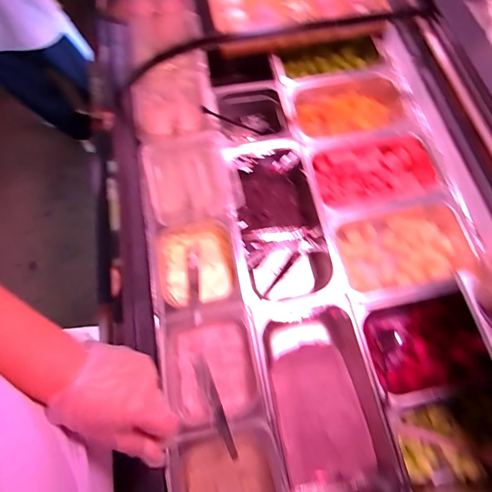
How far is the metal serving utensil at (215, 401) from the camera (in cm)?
53.8
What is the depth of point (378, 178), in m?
0.67
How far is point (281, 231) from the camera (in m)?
0.64
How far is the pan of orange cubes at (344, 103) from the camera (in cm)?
79.7
